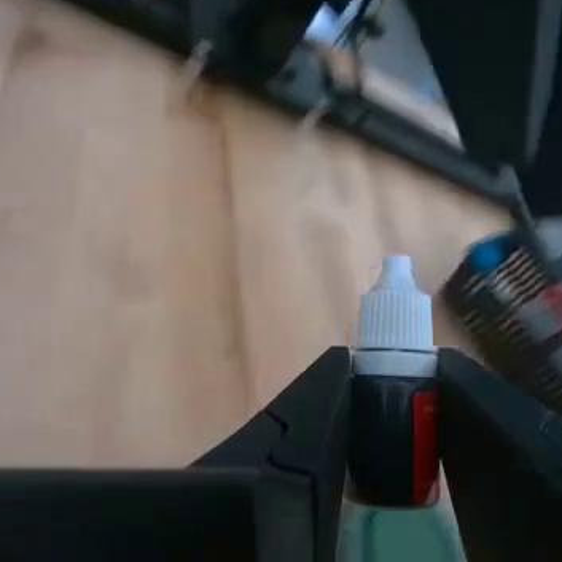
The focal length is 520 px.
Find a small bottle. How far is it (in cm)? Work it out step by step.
Pixel: (394, 394)
Opposite edges: (393, 257), (393, 507)
Apparent size = 507 − 257 = 250 px
Actual size ≈ 4.9 cm
Depth = focal length × actual size / apparent size = 520 × 4.9 / 250 = 10.2 cm
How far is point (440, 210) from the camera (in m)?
0.533
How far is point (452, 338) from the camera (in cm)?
40.8
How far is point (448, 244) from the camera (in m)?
0.499
